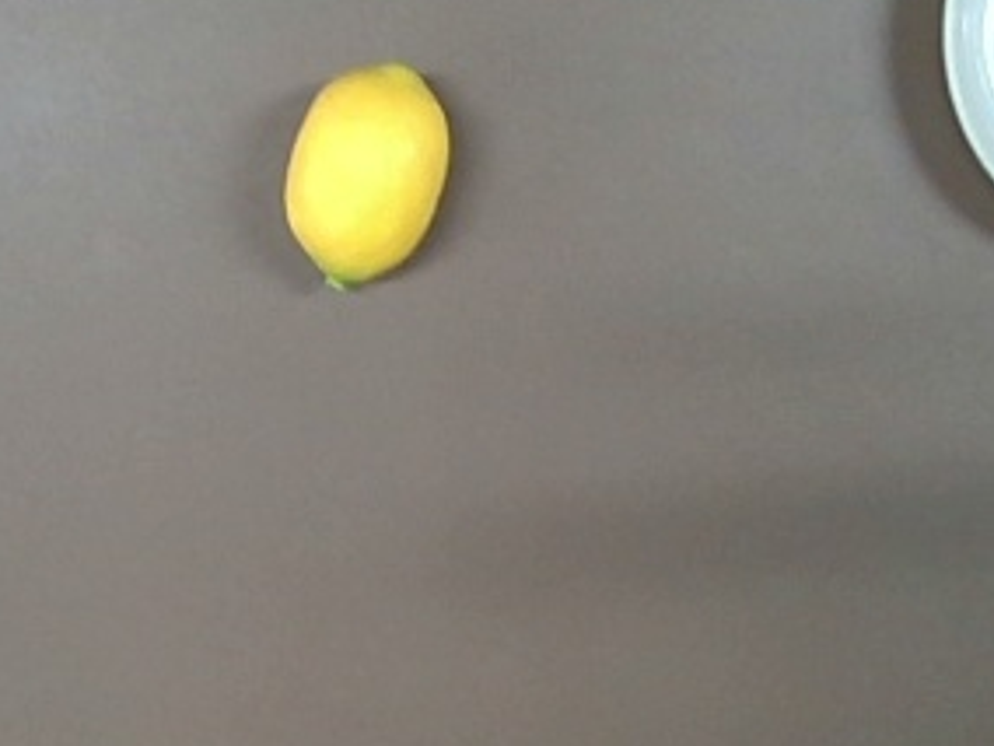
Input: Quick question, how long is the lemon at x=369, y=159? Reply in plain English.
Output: 90 mm.
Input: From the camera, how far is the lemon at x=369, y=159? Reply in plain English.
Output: Looks like 524 mm.
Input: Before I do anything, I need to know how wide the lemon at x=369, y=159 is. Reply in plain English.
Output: Just about 59 mm.
